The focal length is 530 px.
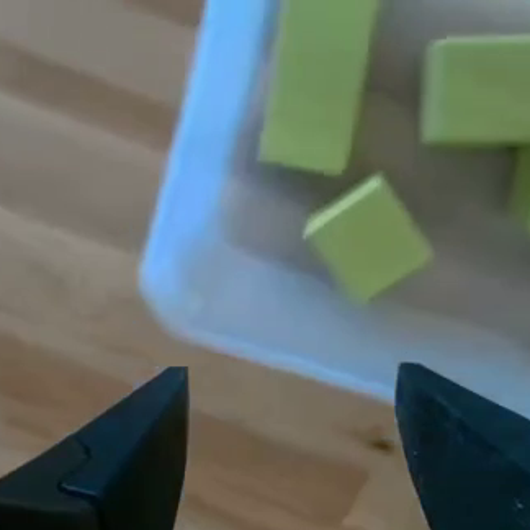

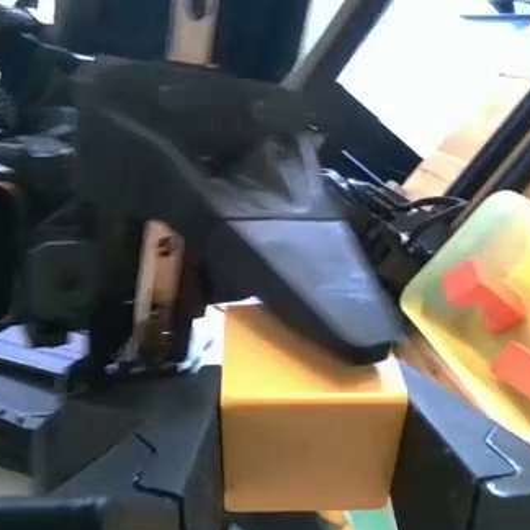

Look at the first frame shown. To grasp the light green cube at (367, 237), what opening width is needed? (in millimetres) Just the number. 31
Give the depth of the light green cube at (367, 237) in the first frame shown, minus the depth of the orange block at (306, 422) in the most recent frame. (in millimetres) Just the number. 88
